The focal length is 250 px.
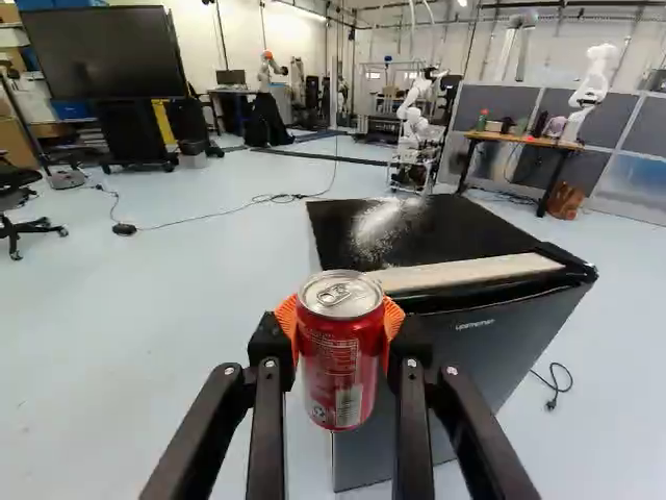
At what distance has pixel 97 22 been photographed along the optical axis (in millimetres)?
2462

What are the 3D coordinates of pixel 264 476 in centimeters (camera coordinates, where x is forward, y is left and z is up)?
(8.0, 2.6, -7.0)

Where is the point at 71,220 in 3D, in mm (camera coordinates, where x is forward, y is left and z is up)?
(2226, 2517, 388)

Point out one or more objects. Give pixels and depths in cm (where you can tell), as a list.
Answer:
- cord [557,384]
- fridge [505,349]: 48.1 cm
- red can [342,365]: 14.9 cm

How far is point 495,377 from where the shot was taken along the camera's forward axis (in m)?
0.54

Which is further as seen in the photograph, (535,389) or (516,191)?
(516,191)

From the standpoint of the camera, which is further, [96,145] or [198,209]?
[96,145]

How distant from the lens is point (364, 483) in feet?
2.47

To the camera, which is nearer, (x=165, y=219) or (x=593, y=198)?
(x=165, y=219)

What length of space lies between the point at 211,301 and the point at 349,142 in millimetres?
5465

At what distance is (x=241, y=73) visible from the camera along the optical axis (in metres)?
5.30

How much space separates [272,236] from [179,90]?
7.867ft

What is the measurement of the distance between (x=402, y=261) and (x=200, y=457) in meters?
0.41

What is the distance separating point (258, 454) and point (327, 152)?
526.2cm

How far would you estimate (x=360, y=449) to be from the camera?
0.61 metres

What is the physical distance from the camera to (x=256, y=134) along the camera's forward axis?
196.73 inches

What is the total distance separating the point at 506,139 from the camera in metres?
2.54

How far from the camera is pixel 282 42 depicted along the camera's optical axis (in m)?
6.26
